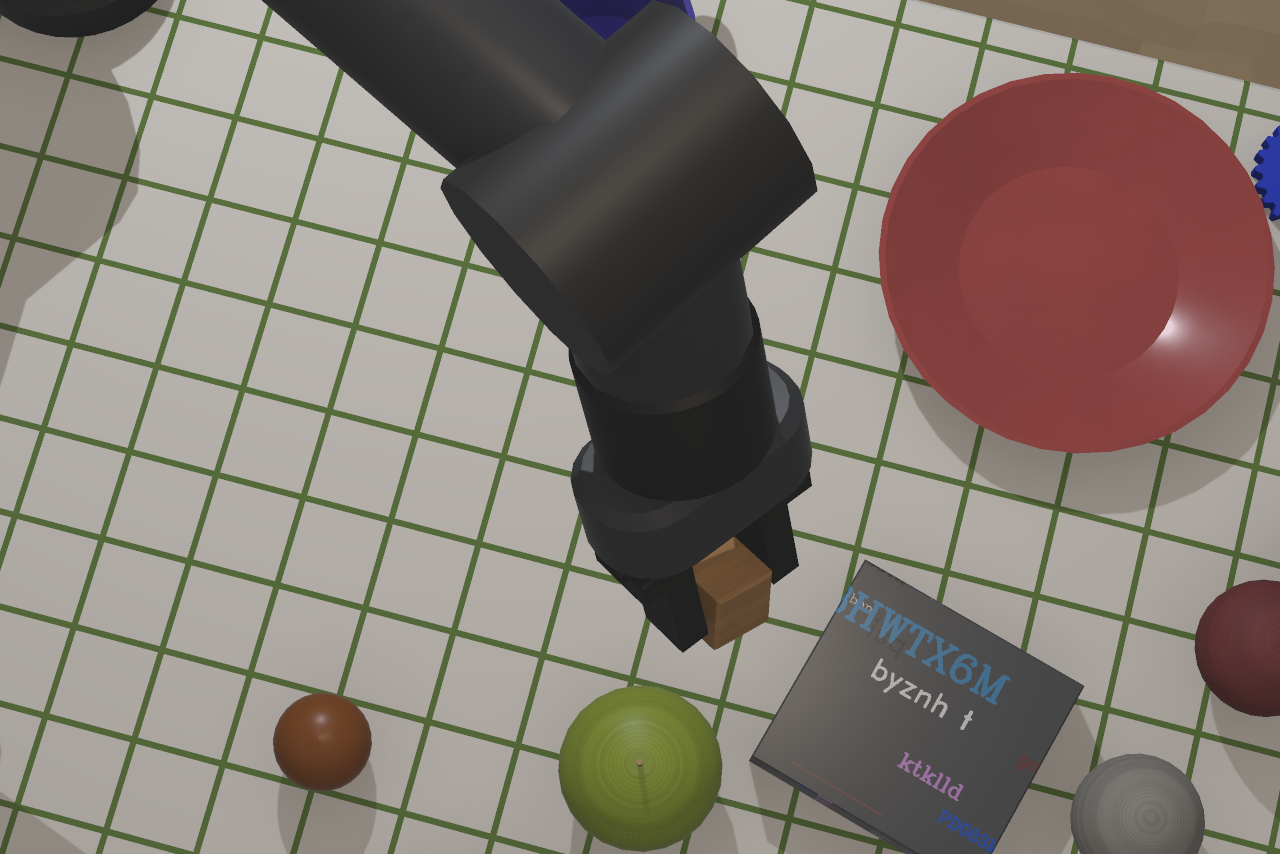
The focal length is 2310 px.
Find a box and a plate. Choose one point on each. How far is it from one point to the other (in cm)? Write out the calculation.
Box: at (916, 721), depth ≈ 100.0 cm
Plate: at (1076, 263), depth ≈ 106.9 cm
Difference across the image ≈ 22.0 cm
Depth difference = 106.9 - 100.0 = 6.9 cm
Total distance = sqrt(difference across the image^2 + depth difference^2) = sqrt(22.0^2 + 6.9^2) = 23.1 cm
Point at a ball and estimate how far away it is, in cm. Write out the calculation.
Location: (1137, 809)
Edges: (1072, 804), (1201, 804)
Apparent span = 1201 - 1072 = 129 px
Real span ≈ 5.4 cm
Distance from the camera = focal length * real span / apparent span = 2310 * 5.4 / 129 = 96.7 cm
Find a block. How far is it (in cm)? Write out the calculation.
Location: (732, 592)
Edges: (702, 606), (769, 568)
Apparent span = sqrt((769 - 702)^2 + (606 - 568)^2) = 77 px
Real span ≈ 3.1 cm
Distance from the camera = focal length * real span / apparent span = 2310 * 3.1 / 77 = 93.0 cm
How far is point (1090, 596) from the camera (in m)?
1.04
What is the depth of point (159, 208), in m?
1.08
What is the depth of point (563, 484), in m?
1.05
